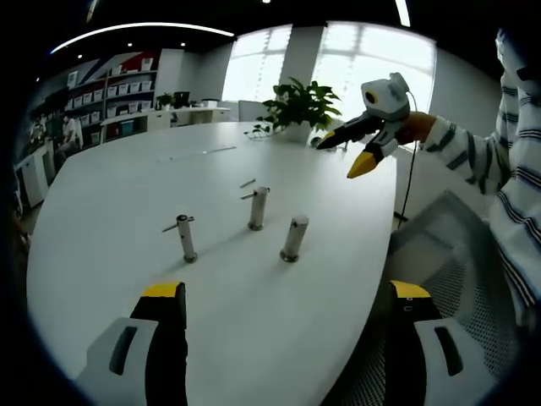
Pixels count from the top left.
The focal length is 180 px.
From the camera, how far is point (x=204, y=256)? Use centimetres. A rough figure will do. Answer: 21cm
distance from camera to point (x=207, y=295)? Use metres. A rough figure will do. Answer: 0.16m
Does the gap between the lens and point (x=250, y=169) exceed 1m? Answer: no
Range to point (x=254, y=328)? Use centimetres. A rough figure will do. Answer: 15cm
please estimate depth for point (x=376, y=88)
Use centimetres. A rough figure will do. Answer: 20cm
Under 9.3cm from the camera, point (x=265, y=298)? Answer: no
